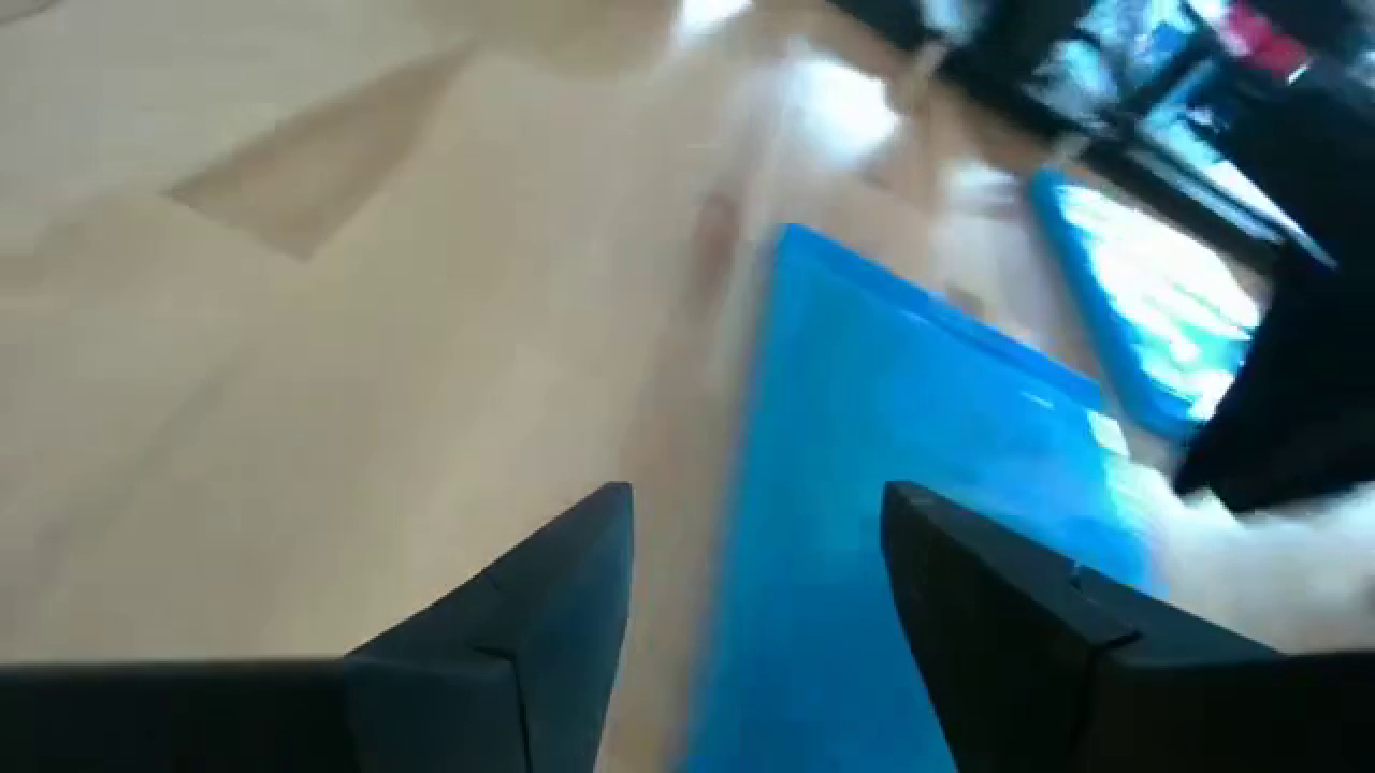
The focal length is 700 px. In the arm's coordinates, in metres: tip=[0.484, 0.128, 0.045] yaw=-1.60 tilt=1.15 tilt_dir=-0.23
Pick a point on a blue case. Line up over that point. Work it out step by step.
Blue case: pixel (828, 494)
Going straight down, the gripper lands at: (654, 627)
Error right in the image ≈ 0.046 m
Error up in the image ≈ 0.044 m
Image right, in the arm's axes = (cos(yaw), sin(yaw)) = (cos(-1.60), sin(-1.60)) = (-0.029, -1.000)
Image up, in the arm's axes = (-sin(yaw), cos(yaw)) = (1.000, -0.029)
Move = error right × image right + error up × image up = 0.046 × (-0.029, -1.000) + 0.044 × (1.000, -0.029) = (0.043, -0.047) m
New position = tip + move = (0.484, 0.128) + (0.043, -0.047) = (0.527, 0.081) m
Length of the move = √(0.043² + (-0.047)²) = 0.064 m
Lined up before the move (within 0.02 m)? 0.064 ≥ 0.02, so no
